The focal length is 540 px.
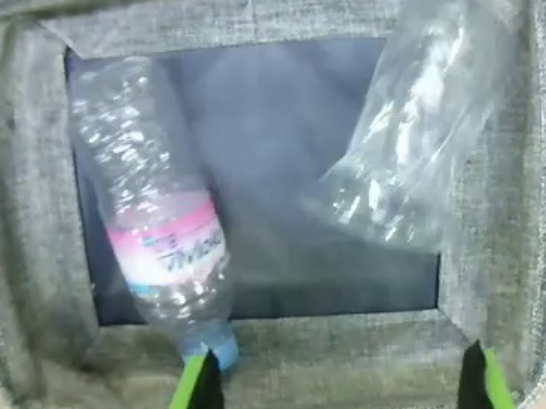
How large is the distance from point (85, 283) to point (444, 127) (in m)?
0.22

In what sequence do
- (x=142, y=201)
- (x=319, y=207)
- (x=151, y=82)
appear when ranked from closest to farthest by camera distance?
(x=142, y=201), (x=151, y=82), (x=319, y=207)

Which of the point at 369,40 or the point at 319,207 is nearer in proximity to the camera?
the point at 369,40

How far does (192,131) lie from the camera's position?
28.8cm

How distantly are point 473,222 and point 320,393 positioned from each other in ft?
0.41

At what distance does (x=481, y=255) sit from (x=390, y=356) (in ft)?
0.26

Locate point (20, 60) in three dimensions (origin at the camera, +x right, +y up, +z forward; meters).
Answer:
(-0.141, 0.081, 0.270)

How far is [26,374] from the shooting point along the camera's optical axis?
10.52 inches

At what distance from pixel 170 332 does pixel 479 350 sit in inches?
7.80

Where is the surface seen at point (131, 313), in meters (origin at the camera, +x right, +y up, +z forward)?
(-0.085, -0.064, 0.313)

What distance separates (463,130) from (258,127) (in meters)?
0.11

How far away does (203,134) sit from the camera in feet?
0.95

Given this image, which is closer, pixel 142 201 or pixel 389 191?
pixel 142 201

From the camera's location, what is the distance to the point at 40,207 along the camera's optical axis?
293 millimetres

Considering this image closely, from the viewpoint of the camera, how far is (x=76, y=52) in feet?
0.91

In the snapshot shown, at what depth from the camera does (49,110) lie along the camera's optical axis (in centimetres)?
28.4

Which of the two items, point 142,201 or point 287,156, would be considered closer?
point 142,201

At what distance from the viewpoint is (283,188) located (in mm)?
294

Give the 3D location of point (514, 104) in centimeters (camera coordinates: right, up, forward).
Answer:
(12.0, 5.1, 24.8)

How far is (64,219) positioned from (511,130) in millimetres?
249

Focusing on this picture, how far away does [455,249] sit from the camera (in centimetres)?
29.0

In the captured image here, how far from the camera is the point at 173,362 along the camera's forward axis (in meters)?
0.31

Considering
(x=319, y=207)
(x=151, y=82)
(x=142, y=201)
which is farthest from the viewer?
(x=319, y=207)
